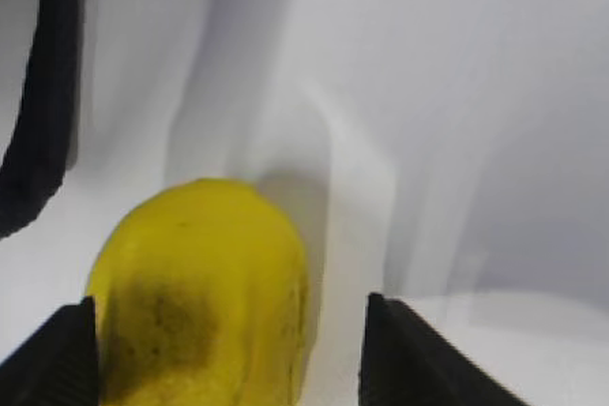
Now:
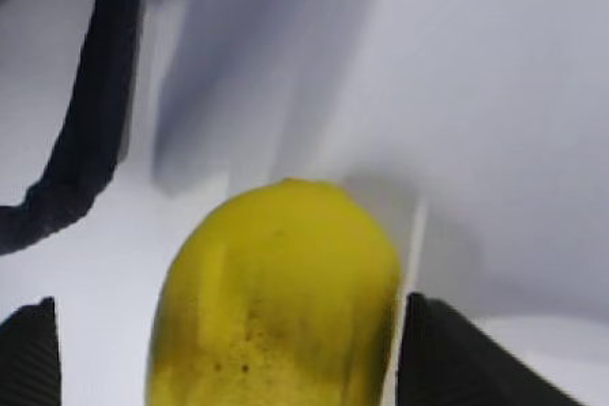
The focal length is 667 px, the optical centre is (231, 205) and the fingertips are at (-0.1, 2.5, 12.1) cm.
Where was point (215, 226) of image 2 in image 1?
[132, 224]
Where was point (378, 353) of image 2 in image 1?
[278, 332]
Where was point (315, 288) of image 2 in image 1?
[218, 273]
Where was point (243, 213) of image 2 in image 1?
[157, 211]
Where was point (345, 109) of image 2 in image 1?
[266, 107]
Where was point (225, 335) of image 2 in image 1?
[137, 321]
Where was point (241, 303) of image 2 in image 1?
[151, 290]
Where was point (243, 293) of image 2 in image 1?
[152, 281]
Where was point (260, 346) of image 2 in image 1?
[169, 329]
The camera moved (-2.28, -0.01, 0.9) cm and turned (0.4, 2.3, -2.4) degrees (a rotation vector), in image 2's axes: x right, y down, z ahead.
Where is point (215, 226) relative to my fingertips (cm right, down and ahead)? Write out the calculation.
In image 1: (132, 224)
Lens distortion: small
With the camera's turn undone = (132, 224) rotated by (-0.4, -2.3, 2.4) degrees = (104, 224)
Parallax in x = 104 - 215 = -111 px
Pixels from centre = 104 - 231 = -127 px
Depth = (focal length * move right - pixels from centre * move ahead) / parallax = (667 * (-2.28) - (-127) * 0.9) / (-111) = (-1520.76 - (-114.3)) / (-111) = -1406.46 / (-111) = 12.7 cm
Right of the camera = (x - centre x) * depth / focal length = (215 - 231) * 12.7 / 667 = -0.3 cm
Down from the camera = (y - centre y) * depth / focal length = (226 - 205) * 12.7 / 667 = 0.4 cm
Offset = (right, down, depth) - fingertips = (-0.3, 0.4, 12.7) - (-0.1, 2.5, 12.1) = (-0.2, -2.1, 0.6) cm
Between the fingers? maybe
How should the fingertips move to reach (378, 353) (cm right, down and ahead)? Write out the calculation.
In image 1: (278, 332)
Lens distortion: small
With the camera's turn undone = (278, 332) rotated by (-0.4, -2.3, 2.4) degrees = (246, 338)
Parallax in x = 246 - 378 = -132 px
Pixels from centre = 246 - 231 = 15 px
Depth = (focal length * move right - pixels from centre * move ahead) / parallax = (667 * (-2.28) - 15 * 0.9) / (-132) = (-1520.76 - 13.5) / (-132) = -1534.26 / (-132) = 11.6 cm
Right of the camera = (x - centre x) * depth / focal length = (378 - 231) * 11.6 / 667 = 2.6 cm
Down from the camera = (y - centre y) * depth / focal length = (353 - 205) * 11.6 / 667 = 2.6 cm
Offset = (right, down, depth) - fingertips = (2.6, 2.6, 11.6) - (-0.1, 2.5, 12.1) = (2.7, 0.1, -0.5) cm
Between the fingers? maybe
